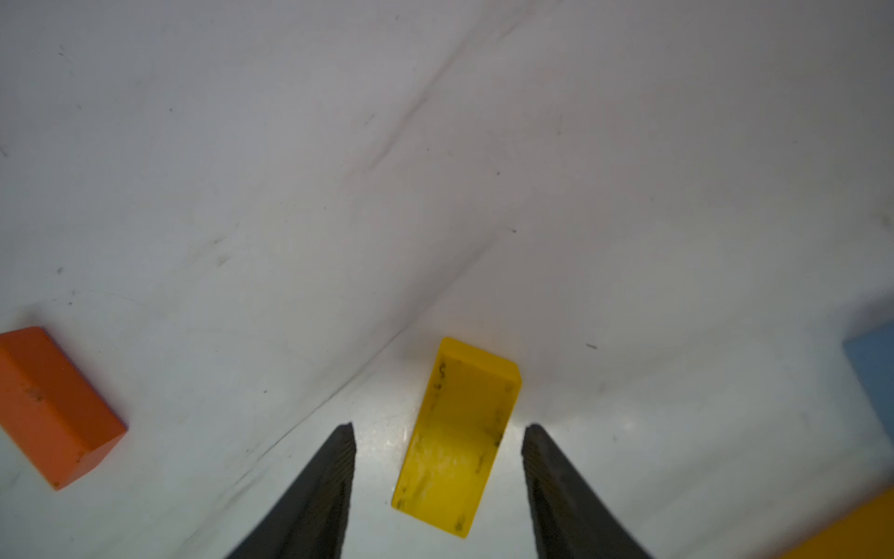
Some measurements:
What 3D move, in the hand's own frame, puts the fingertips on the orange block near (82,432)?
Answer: 0.142 m left / 0.023 m down / 0.020 m forward
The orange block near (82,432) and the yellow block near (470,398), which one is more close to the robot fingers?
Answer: yellow block
